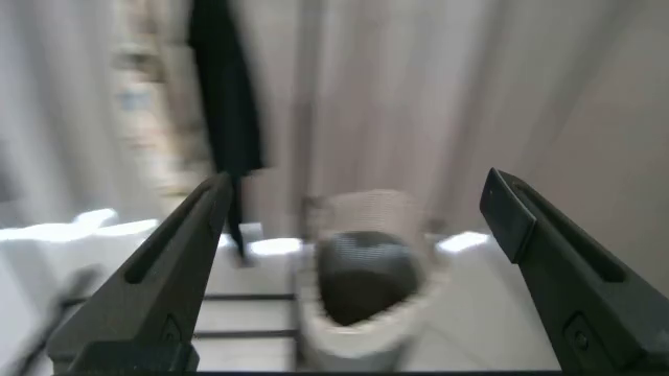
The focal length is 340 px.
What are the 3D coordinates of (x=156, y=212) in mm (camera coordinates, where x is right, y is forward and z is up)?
(-742, 1416, -105)

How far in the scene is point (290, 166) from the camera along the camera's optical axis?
1221mm

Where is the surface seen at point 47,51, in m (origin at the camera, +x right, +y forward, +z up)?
(-0.920, 1.071, 0.442)

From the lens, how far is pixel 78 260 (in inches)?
47.28

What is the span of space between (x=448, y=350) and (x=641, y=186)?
0.772m

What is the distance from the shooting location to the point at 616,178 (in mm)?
1066

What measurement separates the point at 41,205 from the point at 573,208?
6.717ft

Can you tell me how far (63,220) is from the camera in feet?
4.409

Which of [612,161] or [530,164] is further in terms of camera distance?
[530,164]

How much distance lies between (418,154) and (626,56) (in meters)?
0.727

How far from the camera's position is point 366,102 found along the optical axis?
3.820ft

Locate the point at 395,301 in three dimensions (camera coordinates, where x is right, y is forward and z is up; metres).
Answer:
(0.214, 1.118, -0.379)

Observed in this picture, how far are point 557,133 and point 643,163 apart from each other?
1.255 feet

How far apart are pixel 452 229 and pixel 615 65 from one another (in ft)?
2.804

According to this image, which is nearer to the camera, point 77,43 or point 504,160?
point 77,43

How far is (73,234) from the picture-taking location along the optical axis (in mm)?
1292

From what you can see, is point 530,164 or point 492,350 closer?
point 492,350

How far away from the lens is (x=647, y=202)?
967mm

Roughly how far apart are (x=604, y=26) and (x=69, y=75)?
1.803 metres

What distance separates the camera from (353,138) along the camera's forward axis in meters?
1.232

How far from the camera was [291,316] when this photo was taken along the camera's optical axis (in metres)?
1.137
